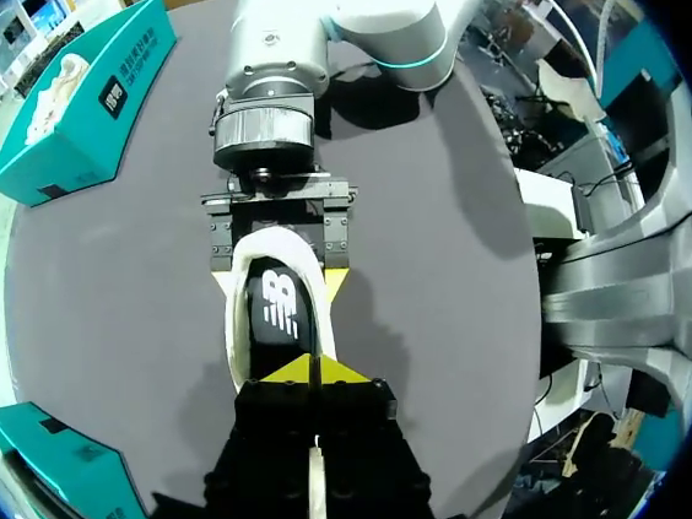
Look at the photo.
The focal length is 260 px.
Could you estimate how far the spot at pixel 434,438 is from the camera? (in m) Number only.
0.250
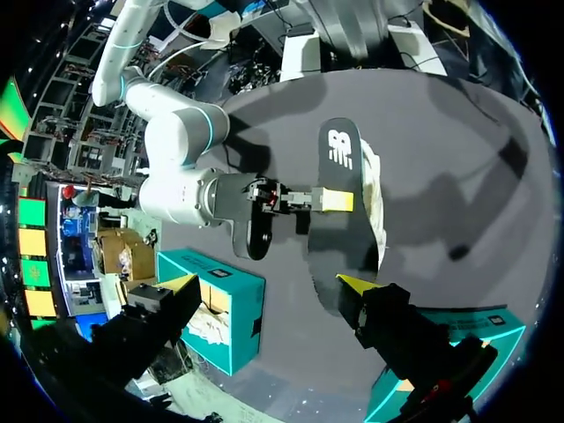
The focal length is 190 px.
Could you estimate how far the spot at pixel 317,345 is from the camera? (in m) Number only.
0.398
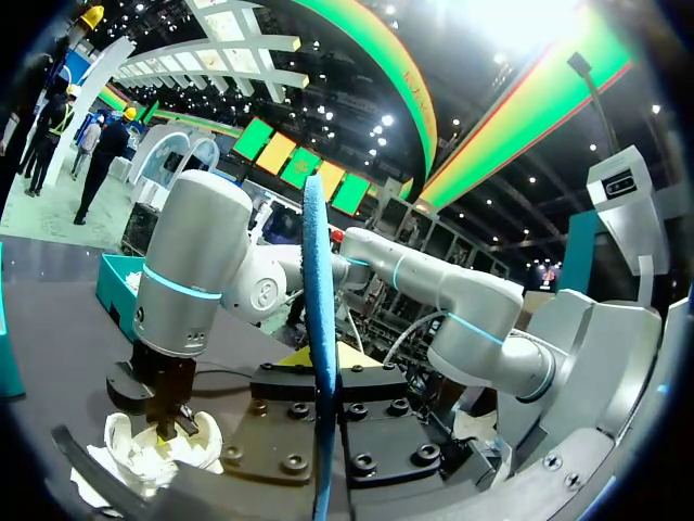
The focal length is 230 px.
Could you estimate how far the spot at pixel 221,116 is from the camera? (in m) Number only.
6.519
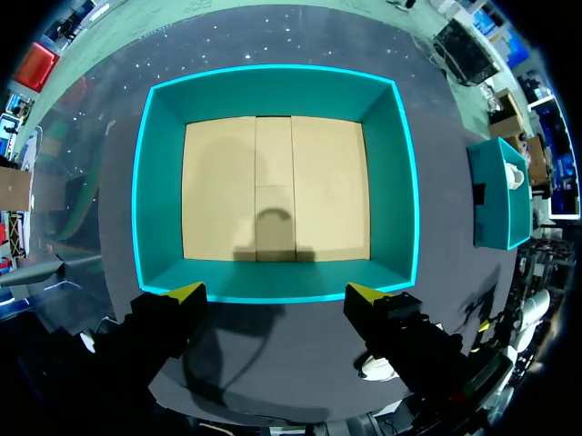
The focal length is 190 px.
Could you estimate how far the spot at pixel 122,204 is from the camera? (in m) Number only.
0.324
